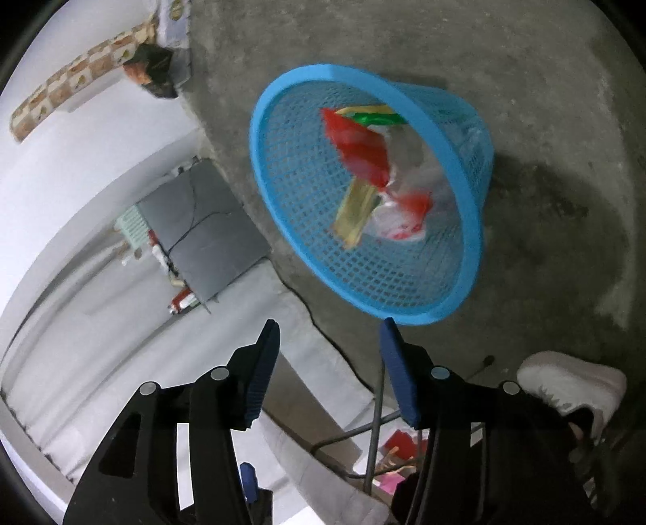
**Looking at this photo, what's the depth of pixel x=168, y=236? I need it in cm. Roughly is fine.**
89 centimetres, roughly.

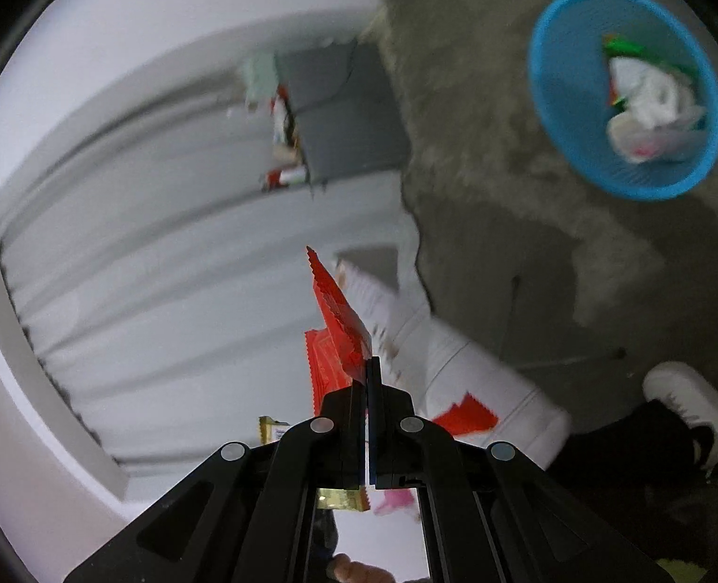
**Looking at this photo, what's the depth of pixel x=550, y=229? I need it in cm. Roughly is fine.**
53 centimetres, roughly.

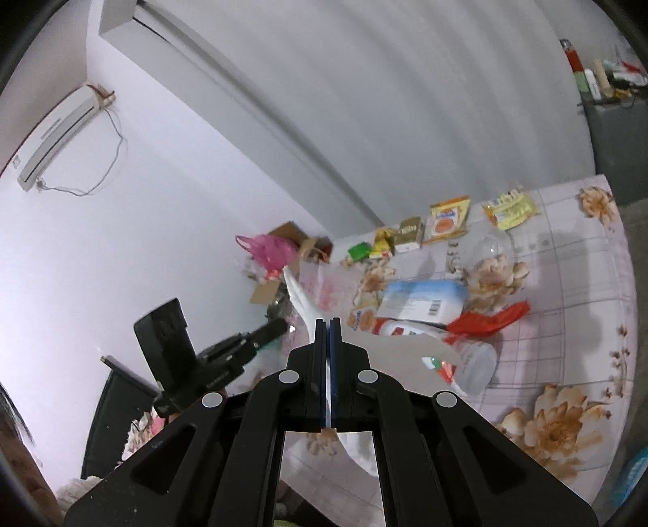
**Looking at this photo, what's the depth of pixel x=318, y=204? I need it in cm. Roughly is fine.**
133 centimetres, roughly.

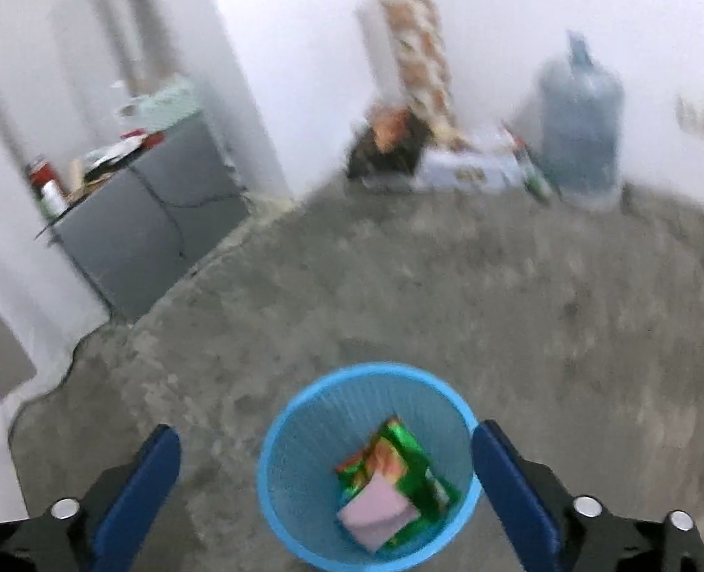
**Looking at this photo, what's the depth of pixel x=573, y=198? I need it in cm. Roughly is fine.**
97 centimetres, roughly.

